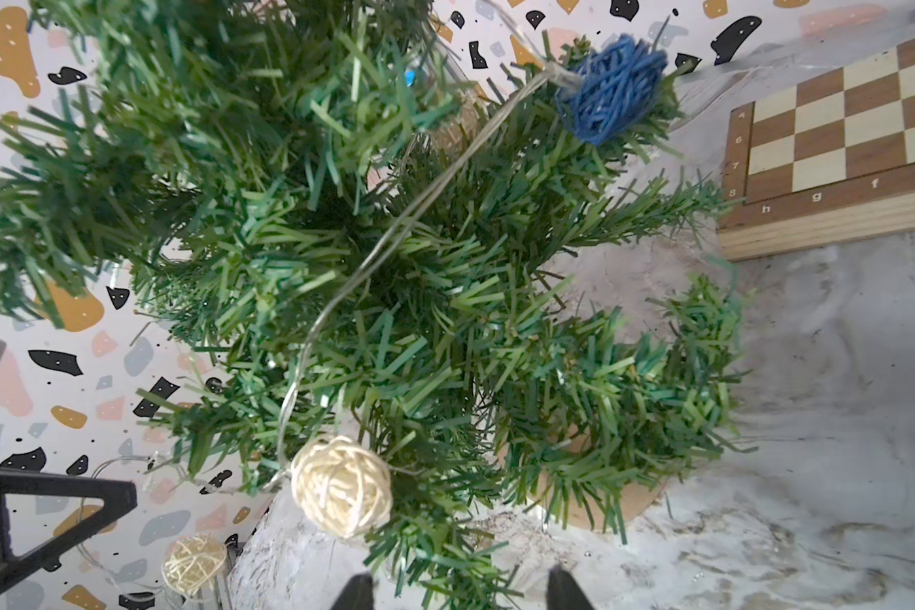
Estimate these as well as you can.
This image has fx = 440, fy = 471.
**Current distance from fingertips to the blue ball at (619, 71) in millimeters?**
137 mm.

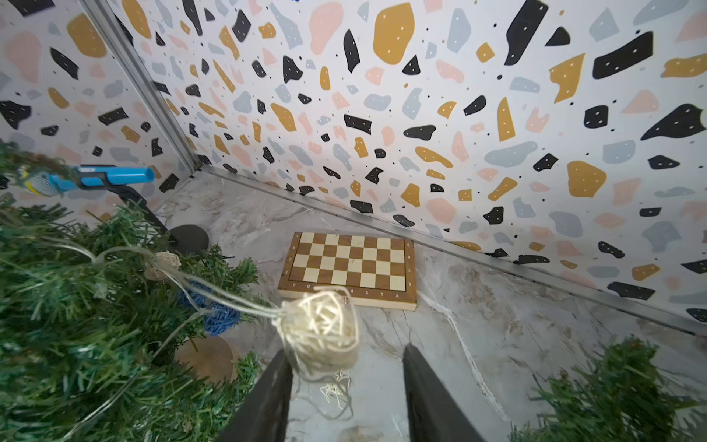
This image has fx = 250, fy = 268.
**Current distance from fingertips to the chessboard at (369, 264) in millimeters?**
361 mm.

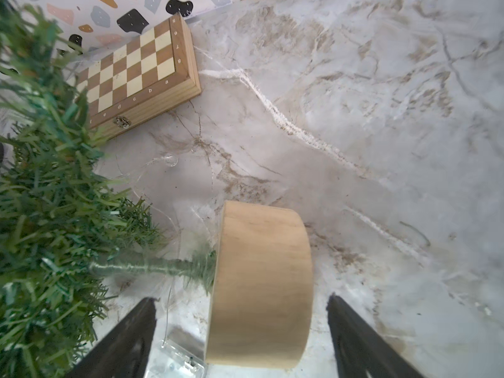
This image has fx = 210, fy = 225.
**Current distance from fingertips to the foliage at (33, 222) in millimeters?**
111 mm.

